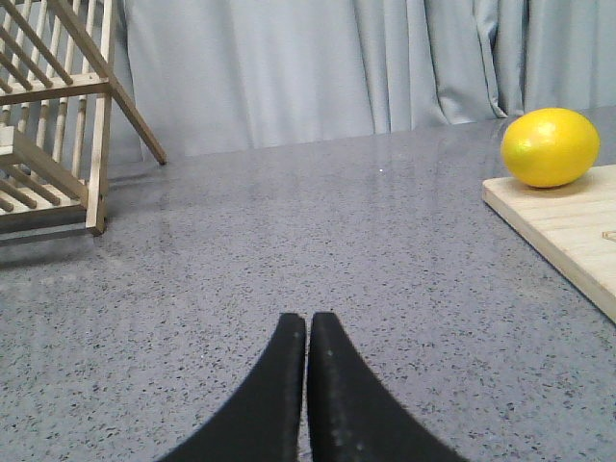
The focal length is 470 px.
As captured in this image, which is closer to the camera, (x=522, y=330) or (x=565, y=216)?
(x=522, y=330)

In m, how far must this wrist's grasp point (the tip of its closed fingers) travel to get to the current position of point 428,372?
0.144

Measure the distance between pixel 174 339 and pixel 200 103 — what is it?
521mm

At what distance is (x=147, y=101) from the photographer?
0.733 meters

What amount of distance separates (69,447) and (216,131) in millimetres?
591

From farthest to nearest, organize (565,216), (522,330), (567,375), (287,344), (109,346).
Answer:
(565,216) > (109,346) > (522,330) > (567,375) > (287,344)

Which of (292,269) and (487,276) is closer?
(487,276)

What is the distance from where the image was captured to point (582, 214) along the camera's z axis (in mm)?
340

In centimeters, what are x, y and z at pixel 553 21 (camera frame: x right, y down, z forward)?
(36.1, -28.0, 70.5)

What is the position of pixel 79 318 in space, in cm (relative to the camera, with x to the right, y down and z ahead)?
(-15.9, 7.4, 33.2)

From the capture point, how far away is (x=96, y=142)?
1.692ft

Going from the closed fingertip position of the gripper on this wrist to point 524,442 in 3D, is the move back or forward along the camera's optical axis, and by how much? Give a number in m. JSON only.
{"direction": "forward", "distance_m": 0.078}

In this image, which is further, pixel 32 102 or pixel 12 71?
pixel 32 102

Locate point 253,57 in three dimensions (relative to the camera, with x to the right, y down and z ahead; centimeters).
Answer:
(-8.5, -23.9, 73.7)

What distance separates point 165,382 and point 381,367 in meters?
0.116

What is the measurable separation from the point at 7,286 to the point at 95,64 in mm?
252

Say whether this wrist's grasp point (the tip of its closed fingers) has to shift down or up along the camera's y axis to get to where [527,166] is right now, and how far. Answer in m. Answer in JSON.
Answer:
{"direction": "up", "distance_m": 0.067}

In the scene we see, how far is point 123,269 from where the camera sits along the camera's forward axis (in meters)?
0.398

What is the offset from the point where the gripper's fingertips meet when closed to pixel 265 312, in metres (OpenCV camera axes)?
(-0.028, 0.032, 0.191)

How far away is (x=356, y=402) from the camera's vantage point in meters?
0.076

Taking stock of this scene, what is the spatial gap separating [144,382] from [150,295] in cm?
10.1

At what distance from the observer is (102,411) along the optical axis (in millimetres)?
242

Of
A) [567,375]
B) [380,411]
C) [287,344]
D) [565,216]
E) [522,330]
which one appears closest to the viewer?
[380,411]

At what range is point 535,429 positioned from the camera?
0.656ft

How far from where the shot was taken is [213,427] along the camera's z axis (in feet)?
0.223

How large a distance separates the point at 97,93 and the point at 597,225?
51.4cm

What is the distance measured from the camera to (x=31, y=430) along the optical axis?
0.235 metres
